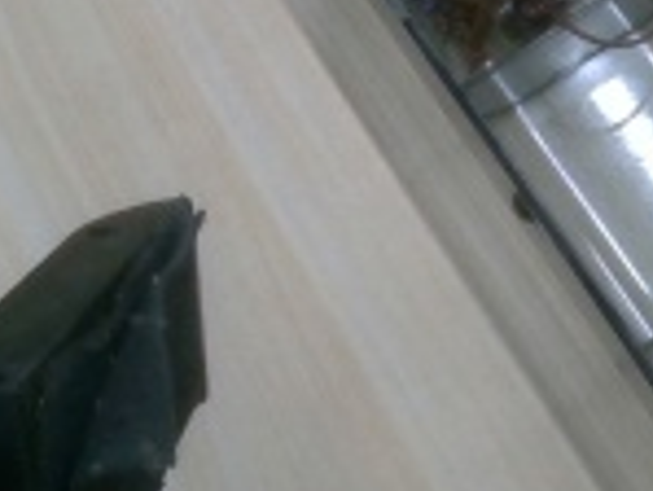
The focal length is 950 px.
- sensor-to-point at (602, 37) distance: 19.6 cm.
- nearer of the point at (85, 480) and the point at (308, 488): The point at (85, 480).
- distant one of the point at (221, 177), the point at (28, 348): The point at (221, 177).
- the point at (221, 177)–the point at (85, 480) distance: 13.8 cm.
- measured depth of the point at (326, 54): 21.2 cm.
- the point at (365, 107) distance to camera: 20.8 cm.
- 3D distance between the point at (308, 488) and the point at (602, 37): 11.1 cm.
